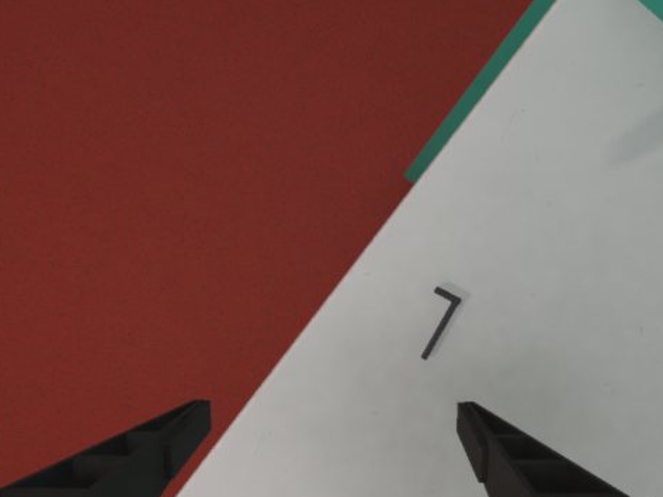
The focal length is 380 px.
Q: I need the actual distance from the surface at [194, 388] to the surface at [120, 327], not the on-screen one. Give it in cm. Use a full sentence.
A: A straight line from the surface at [194, 388] to the surface at [120, 327] would be 28 cm long.
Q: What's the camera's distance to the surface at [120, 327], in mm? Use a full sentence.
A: Along the camera's viewing axis, the surface at [120, 327] is 1172 mm out.
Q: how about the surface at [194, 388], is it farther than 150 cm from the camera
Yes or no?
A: No.
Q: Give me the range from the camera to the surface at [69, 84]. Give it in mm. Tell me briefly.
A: The surface at [69, 84] sits 1141 mm from the camera.
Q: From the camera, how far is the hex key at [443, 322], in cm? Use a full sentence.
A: Relative to the camera, the hex key at [443, 322] sits at a depth of 20 cm.
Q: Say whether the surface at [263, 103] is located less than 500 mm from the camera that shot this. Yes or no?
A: No.
